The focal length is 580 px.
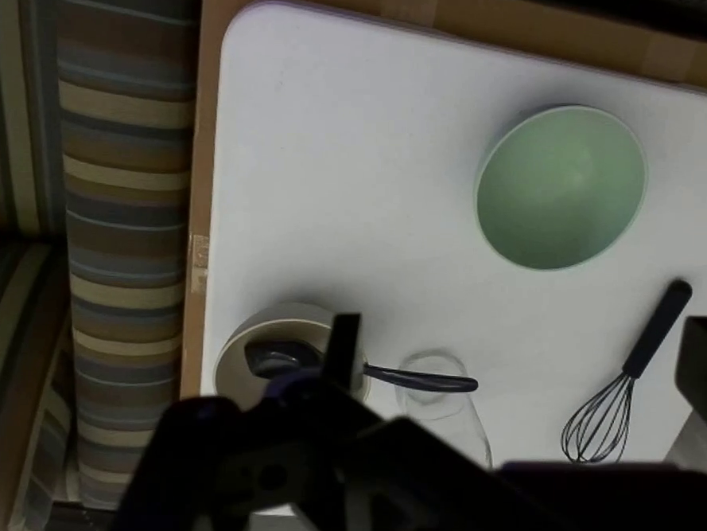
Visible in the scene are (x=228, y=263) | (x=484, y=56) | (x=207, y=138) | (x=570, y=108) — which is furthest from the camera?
(x=228, y=263)

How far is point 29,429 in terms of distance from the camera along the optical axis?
0.69 metres

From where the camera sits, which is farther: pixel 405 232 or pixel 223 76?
pixel 405 232

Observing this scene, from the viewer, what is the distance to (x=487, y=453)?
0.54m

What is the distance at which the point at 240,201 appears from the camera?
0.56 meters

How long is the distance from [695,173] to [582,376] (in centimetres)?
26.3

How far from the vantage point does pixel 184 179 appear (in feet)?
2.04

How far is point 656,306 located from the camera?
24.62 inches

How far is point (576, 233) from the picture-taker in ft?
1.74

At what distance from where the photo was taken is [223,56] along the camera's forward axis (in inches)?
19.70

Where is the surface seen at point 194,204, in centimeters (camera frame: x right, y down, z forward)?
(-15.3, -5.9, 58.8)

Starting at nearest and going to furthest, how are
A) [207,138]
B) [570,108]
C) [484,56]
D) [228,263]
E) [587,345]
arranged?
1. [570,108]
2. [484,56]
3. [207,138]
4. [228,263]
5. [587,345]

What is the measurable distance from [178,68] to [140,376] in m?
0.36

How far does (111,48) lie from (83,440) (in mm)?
485

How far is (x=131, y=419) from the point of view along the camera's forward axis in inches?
29.35

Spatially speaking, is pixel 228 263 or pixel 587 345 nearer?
pixel 228 263

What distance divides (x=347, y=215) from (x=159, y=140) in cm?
19.7

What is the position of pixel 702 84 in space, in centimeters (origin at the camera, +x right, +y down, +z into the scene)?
(33.9, -17.6, 53.7)

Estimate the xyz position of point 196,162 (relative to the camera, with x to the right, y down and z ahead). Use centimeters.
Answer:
(-14.7, -9.7, 57.0)

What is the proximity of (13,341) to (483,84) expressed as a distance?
0.60 meters

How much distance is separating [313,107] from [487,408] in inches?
16.04

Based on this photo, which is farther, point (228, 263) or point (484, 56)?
point (228, 263)

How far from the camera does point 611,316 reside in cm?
63.0
